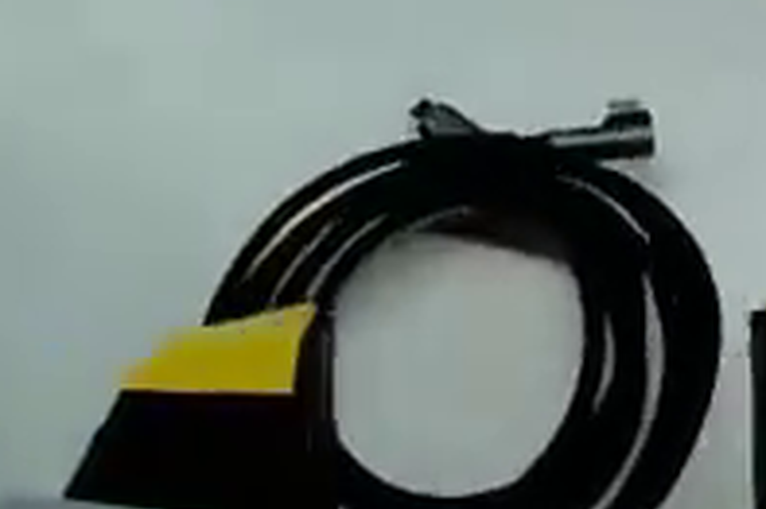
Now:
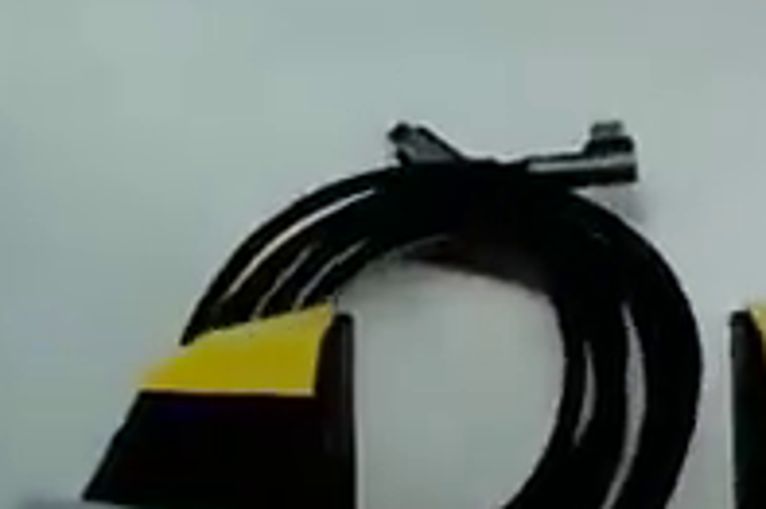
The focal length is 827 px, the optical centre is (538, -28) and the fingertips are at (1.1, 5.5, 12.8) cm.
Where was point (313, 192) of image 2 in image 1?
[341, 164]
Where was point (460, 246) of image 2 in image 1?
[482, 219]
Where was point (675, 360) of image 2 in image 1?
[695, 329]
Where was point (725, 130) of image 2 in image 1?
[736, 114]
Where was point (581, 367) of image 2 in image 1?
[600, 336]
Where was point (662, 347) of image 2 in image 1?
[682, 317]
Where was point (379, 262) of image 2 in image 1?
[400, 235]
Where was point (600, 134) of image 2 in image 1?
[618, 109]
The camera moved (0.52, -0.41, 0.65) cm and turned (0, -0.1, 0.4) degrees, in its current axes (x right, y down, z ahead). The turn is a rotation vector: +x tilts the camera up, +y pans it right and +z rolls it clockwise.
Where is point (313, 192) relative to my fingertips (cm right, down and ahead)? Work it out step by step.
Same point in image 1: (341, 164)
Lens distortion: too large to triangulate
Depth ≈ 17.9 cm
Right of the camera ≈ -5.1 cm
Down from the camera ≈ 5.0 cm
Offset = (right, down, depth) − fingertips = (-5.1, 5.0, 17.9) − (1.1, 5.5, 12.8) = (-6.2, -0.5, 5.1) cm
Would the fingertips close on that exact spot? no
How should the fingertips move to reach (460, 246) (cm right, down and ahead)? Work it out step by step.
Same point in image 1: (482, 219)
Lens distortion: small
Without the rotation = (482, 219) rotated by (0, 0.1, -0.4) degrees = (485, 219)
Disparity in y = 219 − 246 = -27 px
Pixels from centre = 219 − (-28) = 247 px
Depth = (focal length × move down − pixels from centre × move ahead) / disparity = (827 × (-0.41) − 247 × 0.65) / (-27) = (-339.07 − 160.55) / (-27) = -499.62 / (-27) = 18.5 cm
Right of the camera ≈ -1.8 cm
Down from the camera ≈ 6.4 cm
Offset = (right, down, depth) − fingertips = (-1.8, 6.4, 18.5) − (1.1, 5.5, 12.8) = (-2.9, 0.9, 5.7) cm
Would the fingertips close on that exact spot? no
